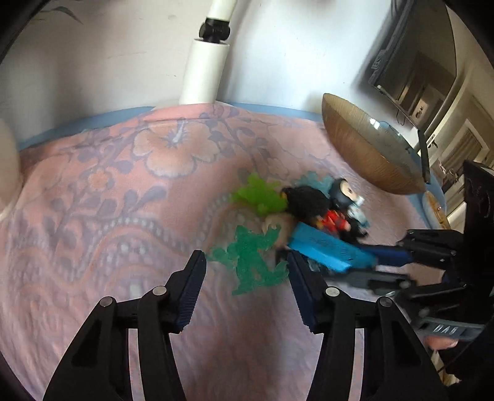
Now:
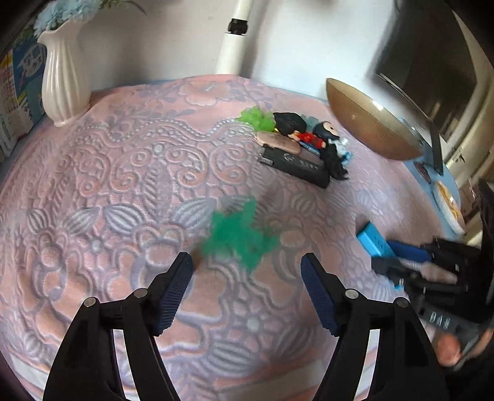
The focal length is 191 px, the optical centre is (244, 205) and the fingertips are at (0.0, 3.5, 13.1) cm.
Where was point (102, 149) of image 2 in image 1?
[58, 297]
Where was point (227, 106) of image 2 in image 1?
[212, 175]
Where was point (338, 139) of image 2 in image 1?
[356, 203]
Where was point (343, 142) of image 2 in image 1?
[358, 203]
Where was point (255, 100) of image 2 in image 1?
[246, 150]
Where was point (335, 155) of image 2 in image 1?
[358, 231]
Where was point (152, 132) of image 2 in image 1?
[114, 253]
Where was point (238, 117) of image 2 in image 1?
[231, 194]
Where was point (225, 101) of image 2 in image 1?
[207, 163]
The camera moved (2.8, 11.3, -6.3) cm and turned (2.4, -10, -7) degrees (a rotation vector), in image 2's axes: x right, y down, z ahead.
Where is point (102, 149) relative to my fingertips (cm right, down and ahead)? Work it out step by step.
Same point in image 1: (58, 297)
Lens distortion: too large to triangulate
Depth by eye ~ 15.6 cm
Right of the camera ~ -15.4 cm
Down from the camera ~ -6.1 cm
From the fingertips = (right, down, depth) - fingertips = (-15.4, -6.1, 15.6) - (0.0, 3.5, 13.1) = (-15.4, -9.6, 2.5) cm
If I closed now, would that point be between the fingertips? no
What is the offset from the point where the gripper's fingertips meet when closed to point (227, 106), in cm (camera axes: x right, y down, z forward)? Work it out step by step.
Same point in image 1: (212, 175)
Lens distortion: too large to triangulate
Depth by eye ~ 23.5 cm
Right of the camera ~ -2.4 cm
Down from the camera ~ -13.6 cm
From the fingertips = (right, down, depth) - fingertips = (-2.4, -13.6, 23.5) - (0.0, 3.5, 13.1) = (-2.4, -17.1, 10.4) cm
If I closed now, would that point be between the fingertips? no
